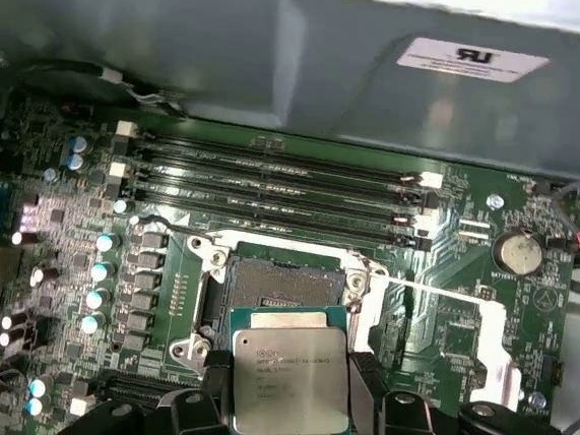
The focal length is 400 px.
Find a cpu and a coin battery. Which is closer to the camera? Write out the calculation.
Cpu: pixel (287, 379), depth: about 15.0 cm
Coin battery: pixel (518, 249), depth: about 19.6 cm
Comparison: 15.0 < 19.6
Closer: cpu
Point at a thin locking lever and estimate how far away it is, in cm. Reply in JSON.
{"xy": [443, 292], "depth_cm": 20.2}
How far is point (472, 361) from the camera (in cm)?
20.1
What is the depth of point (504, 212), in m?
0.203
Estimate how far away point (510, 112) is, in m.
0.126
